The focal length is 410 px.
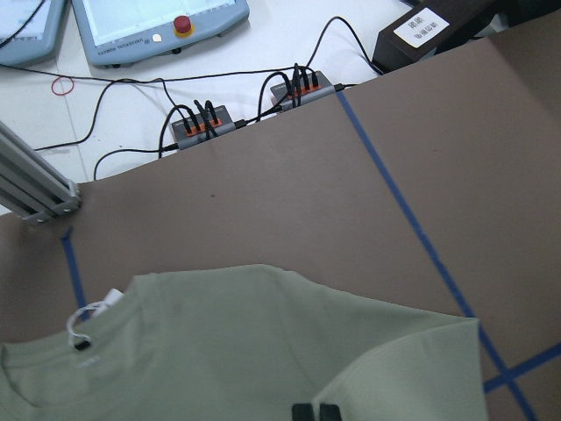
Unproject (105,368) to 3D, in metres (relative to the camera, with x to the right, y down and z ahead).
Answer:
(-0.190, 0.173, 0.438)

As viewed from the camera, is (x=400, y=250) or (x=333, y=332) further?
(x=400, y=250)

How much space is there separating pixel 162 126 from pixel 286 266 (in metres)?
0.352

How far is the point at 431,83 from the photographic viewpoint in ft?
1.860

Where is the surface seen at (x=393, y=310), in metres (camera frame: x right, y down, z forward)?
(0.124, 0.114, 0.452)

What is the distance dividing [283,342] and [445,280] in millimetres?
198

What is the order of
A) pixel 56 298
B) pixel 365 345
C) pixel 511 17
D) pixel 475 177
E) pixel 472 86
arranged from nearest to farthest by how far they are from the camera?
pixel 365 345 < pixel 56 298 < pixel 475 177 < pixel 472 86 < pixel 511 17

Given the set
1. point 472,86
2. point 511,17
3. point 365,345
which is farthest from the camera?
point 511,17

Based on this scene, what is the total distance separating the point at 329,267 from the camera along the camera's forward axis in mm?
473

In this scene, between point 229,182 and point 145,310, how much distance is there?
0.182 meters

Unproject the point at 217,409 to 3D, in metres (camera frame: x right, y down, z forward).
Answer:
(-0.066, 0.206, 0.418)

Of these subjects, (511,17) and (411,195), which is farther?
(511,17)

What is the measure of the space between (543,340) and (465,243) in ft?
0.421

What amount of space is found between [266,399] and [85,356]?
0.204 meters

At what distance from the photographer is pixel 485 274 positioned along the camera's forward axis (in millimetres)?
464

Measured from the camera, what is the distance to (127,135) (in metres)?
0.674

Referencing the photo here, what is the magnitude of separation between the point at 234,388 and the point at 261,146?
0.295 metres

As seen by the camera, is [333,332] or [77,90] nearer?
[333,332]

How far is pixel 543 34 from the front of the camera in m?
0.594

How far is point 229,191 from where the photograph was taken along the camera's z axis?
51.4 cm

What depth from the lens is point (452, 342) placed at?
42.9cm

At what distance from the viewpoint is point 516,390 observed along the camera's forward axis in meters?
0.418

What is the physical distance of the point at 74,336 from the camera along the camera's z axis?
0.451m
